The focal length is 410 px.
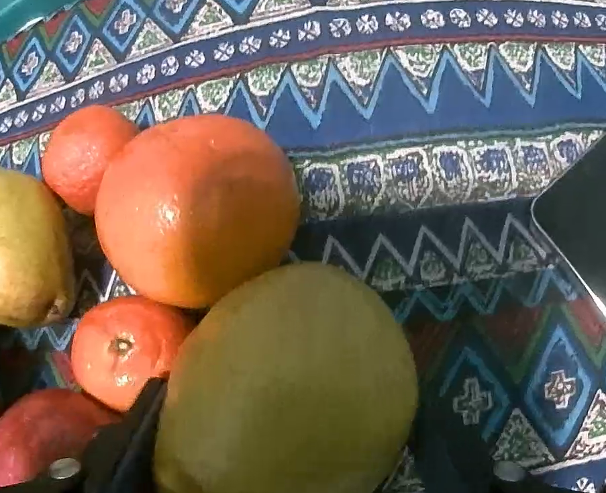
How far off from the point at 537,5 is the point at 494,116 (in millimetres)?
79

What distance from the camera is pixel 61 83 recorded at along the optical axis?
19.9cm

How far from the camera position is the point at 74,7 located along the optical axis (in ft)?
0.658

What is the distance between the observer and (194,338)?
0.322ft

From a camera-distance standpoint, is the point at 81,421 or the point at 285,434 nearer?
the point at 285,434

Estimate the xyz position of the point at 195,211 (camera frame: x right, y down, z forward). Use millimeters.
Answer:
(-29, -10, 108)

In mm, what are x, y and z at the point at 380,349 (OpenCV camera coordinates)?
(18, 23, 92)

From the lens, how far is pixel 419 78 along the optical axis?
6.51 inches

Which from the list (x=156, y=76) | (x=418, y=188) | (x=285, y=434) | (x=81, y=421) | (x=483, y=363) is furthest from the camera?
(x=156, y=76)

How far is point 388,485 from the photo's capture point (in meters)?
0.120

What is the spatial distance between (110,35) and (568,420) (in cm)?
28.5

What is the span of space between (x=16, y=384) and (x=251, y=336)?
150mm

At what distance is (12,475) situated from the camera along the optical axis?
0.078 m

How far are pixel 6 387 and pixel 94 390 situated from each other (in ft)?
0.304

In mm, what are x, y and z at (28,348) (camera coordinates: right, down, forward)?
(-130, 45, 161)

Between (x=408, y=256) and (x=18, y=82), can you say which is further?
(x=18, y=82)

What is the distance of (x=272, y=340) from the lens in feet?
0.285

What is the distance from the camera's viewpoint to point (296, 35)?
17.7 cm

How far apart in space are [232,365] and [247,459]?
20mm

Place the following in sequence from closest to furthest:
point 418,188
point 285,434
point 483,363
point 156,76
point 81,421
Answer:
point 285,434
point 81,421
point 483,363
point 418,188
point 156,76

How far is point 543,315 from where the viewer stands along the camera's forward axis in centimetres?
13.0

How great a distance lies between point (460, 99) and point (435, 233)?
6.2 cm
